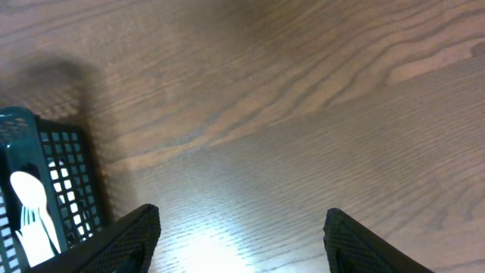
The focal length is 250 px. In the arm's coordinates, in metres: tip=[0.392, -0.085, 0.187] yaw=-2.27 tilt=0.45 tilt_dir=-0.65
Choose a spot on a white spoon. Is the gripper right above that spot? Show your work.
White spoon: pixel (27, 186)
Where the gripper would land: (245, 167)
Error right in the image ≈ -0.258 m
Error up in the image ≈ -0.023 m
Image right, in the arm's axes = (cos(yaw), sin(yaw)) = (cos(-2.27), sin(-2.27)) = (-0.644, -0.765)
Image up, in the arm's axes = (-sin(yaw), cos(yaw)) = (0.765, -0.644)
Move = error right * image right + error up * image up = -0.258 * (-0.644, -0.765) + (-0.023) * (0.765, -0.644) = (0.149, 0.212) m
New position = tip + move = (0.392, -0.085) + (0.149, 0.212) = (0.541, 0.127) m
Distance to move = sqrt(0.149^2 + 0.212^2) = 0.259 m
Lined up (within 0.02 m)? 0.259 >= 0.02, so no
